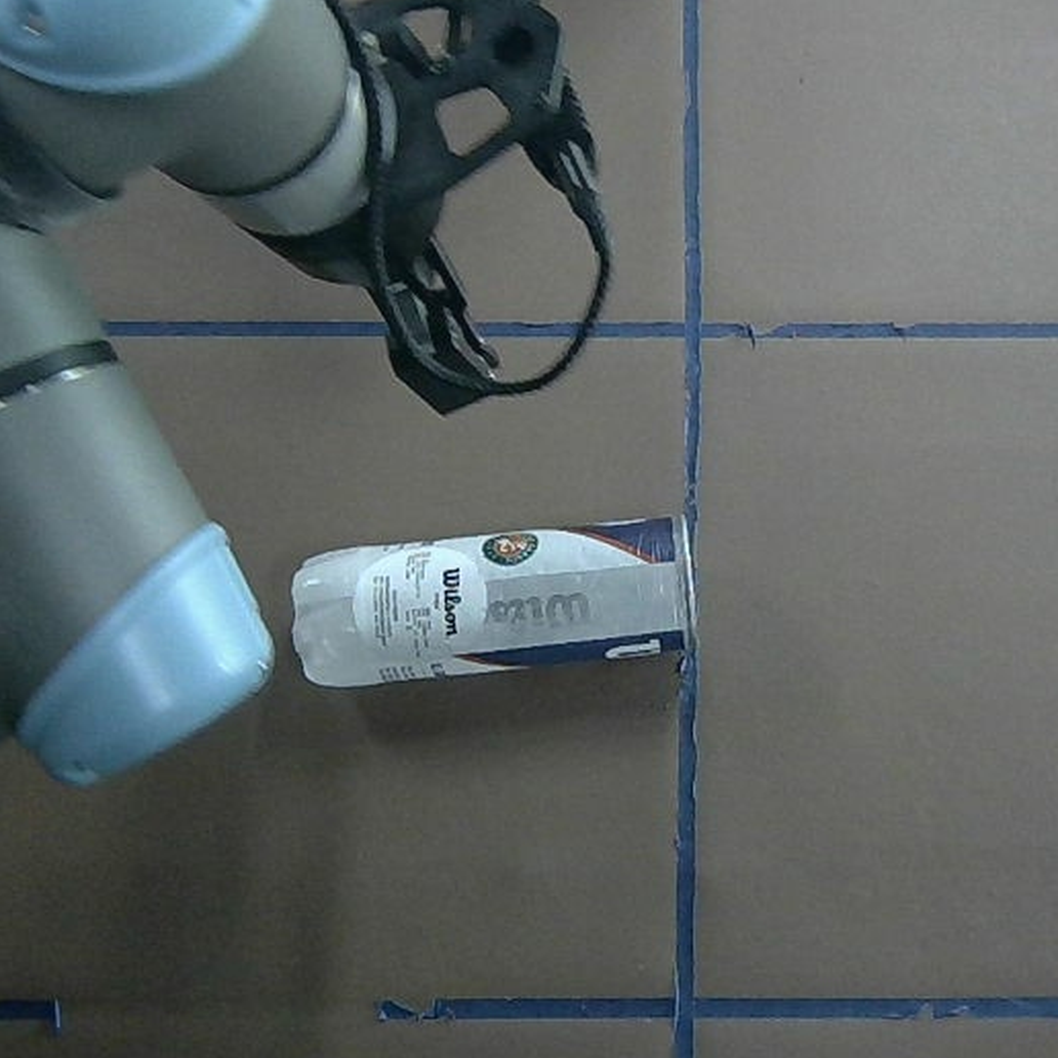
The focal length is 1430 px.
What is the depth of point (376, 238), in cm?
52.6
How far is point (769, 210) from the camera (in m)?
0.932
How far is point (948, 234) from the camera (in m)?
0.928
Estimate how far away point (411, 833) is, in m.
0.787
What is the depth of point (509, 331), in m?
0.896
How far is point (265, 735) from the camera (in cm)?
80.6
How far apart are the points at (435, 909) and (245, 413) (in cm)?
32.3
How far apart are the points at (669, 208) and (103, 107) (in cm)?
57.0
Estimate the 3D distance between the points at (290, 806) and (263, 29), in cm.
50.2
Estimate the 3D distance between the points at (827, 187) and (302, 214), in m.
0.506
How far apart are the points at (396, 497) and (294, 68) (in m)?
0.452
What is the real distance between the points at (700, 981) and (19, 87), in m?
0.555
